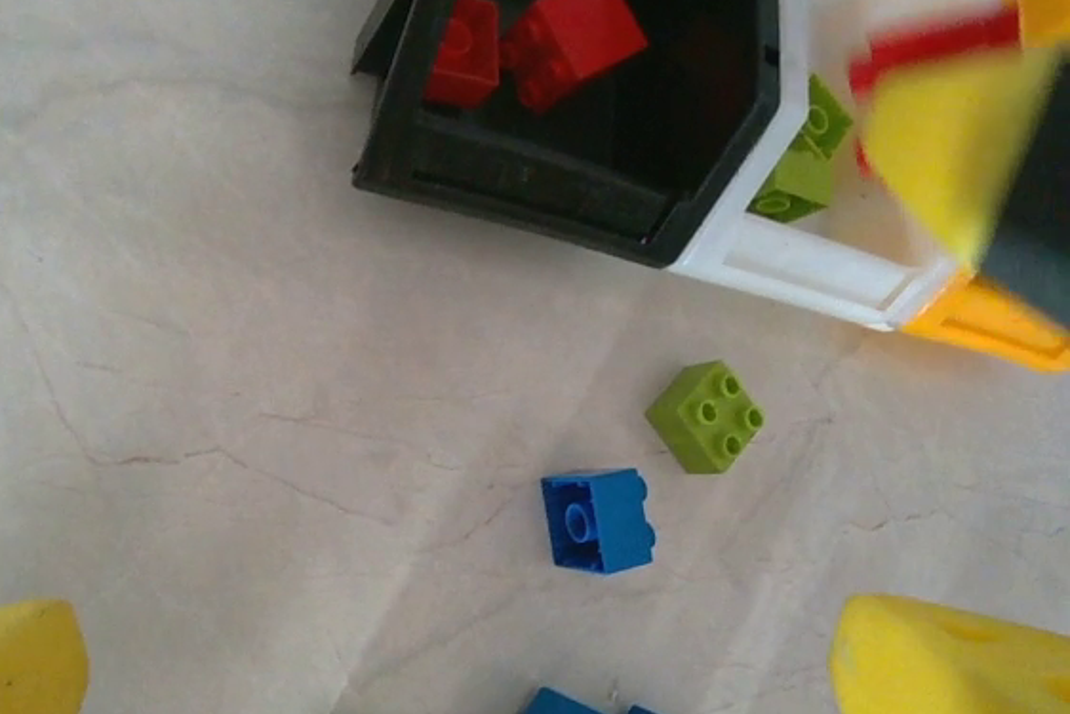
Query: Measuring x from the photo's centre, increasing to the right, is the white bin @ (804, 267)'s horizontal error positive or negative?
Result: positive
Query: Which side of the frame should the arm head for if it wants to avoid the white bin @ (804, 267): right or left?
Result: left
